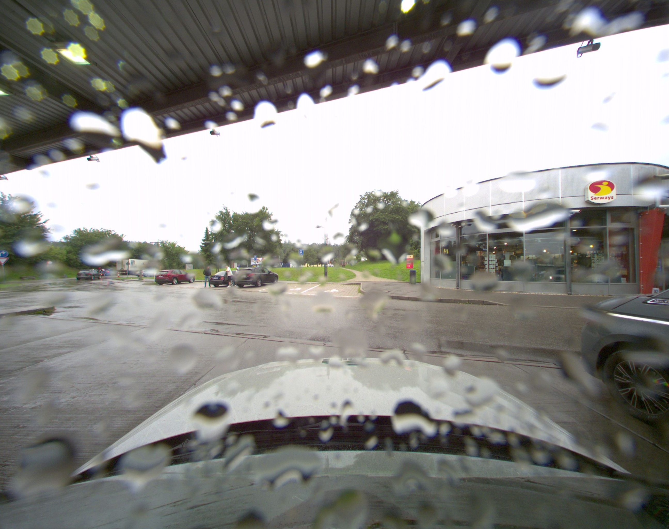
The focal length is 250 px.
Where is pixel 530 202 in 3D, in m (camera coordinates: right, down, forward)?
(8.56, -2.67, 11.22)

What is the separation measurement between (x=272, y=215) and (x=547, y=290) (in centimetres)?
5205

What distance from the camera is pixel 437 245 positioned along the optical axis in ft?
55.0

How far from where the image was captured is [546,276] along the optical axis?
38.0ft

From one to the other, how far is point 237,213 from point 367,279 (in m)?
37.1

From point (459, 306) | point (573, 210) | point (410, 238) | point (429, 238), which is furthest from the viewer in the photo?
point (410, 238)

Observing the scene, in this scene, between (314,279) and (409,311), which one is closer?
(409,311)

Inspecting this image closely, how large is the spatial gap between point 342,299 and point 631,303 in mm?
9273

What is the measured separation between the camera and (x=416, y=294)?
11.4 m

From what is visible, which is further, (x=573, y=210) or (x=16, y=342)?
(x=573, y=210)

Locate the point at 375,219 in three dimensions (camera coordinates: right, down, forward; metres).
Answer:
(5.89, -7.01, 40.90)

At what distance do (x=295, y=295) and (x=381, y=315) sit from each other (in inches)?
262

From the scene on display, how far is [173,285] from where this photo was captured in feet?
88.4

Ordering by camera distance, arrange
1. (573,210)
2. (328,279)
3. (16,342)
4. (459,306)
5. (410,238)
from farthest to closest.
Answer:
(410,238) → (328,279) → (573,210) → (459,306) → (16,342)

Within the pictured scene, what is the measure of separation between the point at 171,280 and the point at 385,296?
25.6 metres

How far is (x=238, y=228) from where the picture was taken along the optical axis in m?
51.2

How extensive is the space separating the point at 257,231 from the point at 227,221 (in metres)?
7.07

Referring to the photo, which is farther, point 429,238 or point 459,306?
point 429,238

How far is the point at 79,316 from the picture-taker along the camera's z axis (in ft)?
26.9

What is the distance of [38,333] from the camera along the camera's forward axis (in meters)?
5.92

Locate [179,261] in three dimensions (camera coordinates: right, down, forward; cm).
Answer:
(-4743, -59, 7432)

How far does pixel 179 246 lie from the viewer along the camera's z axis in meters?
72.6

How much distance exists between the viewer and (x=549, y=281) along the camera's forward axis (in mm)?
11177
